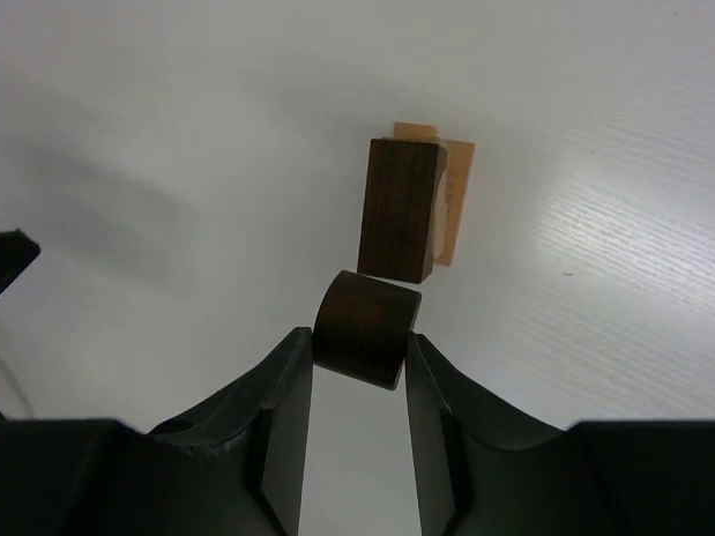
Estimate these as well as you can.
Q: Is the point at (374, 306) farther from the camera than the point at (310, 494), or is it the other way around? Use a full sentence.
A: Ranking the point at (374, 306) and the point at (310, 494) by depth, the farther comes out as the point at (310, 494).
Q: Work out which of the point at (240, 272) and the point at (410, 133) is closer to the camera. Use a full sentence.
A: Depth-wise, of the point at (240, 272) and the point at (410, 133), the nearer is the point at (410, 133).
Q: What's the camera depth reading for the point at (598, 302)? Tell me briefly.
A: The depth of the point at (598, 302) is 268 mm.
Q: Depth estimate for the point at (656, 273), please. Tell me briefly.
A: The depth at the point at (656, 273) is 256 mm.
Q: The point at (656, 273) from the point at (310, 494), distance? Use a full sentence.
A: The distance separating the point at (656, 273) and the point at (310, 494) is roughly 292 mm.
